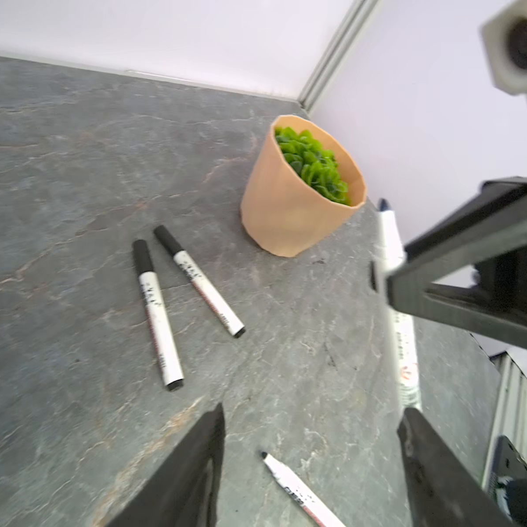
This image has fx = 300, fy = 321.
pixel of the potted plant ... column 297, row 205
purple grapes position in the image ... no purple grapes visible
